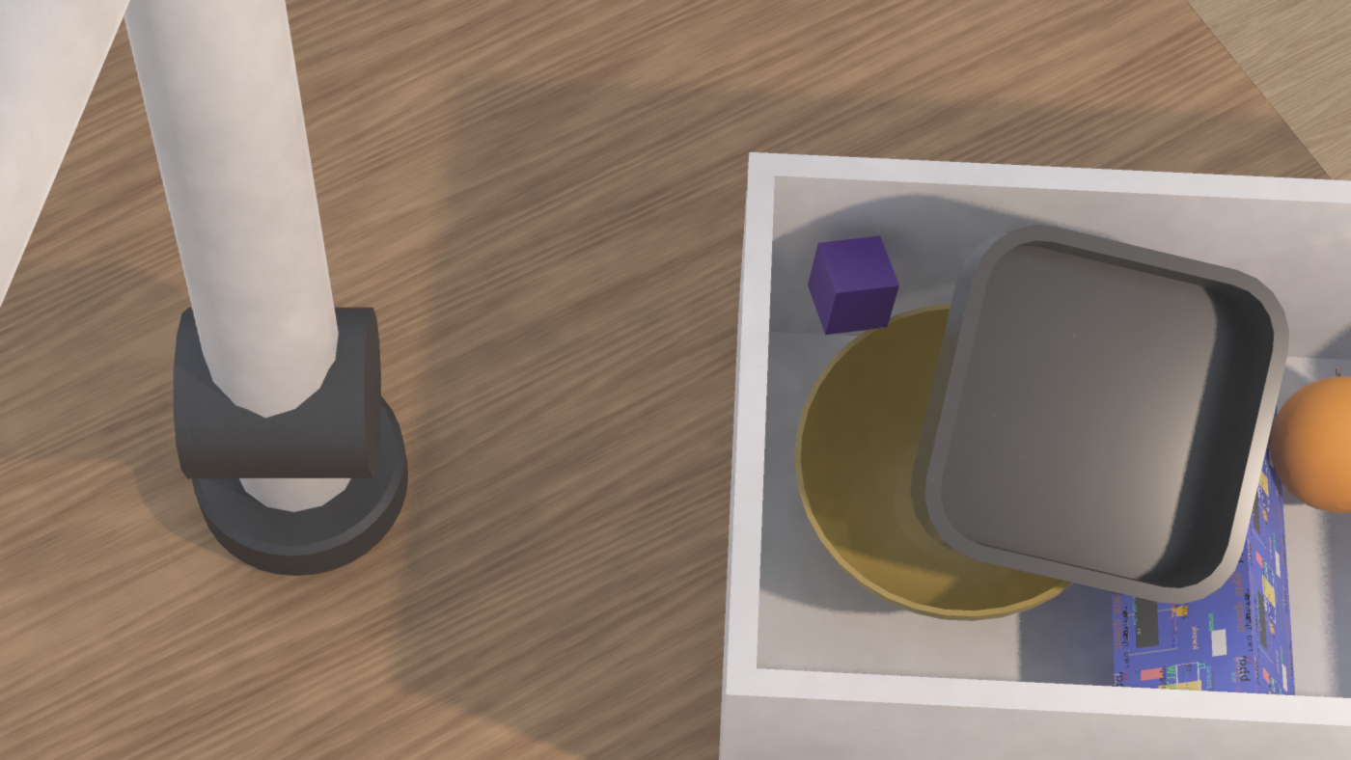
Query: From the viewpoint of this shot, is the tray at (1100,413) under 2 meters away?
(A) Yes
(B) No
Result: A
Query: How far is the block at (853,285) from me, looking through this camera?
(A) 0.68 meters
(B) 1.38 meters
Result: B
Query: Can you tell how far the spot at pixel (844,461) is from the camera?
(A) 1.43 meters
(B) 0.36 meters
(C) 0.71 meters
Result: A
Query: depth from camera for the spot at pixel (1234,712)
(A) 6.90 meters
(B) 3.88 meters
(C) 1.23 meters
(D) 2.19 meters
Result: C
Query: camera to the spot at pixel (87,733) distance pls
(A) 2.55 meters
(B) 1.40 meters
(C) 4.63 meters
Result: B
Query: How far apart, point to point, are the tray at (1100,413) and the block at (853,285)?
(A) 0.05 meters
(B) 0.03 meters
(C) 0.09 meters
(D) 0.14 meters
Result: D
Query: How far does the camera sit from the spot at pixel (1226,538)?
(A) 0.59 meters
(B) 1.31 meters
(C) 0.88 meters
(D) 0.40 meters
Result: B
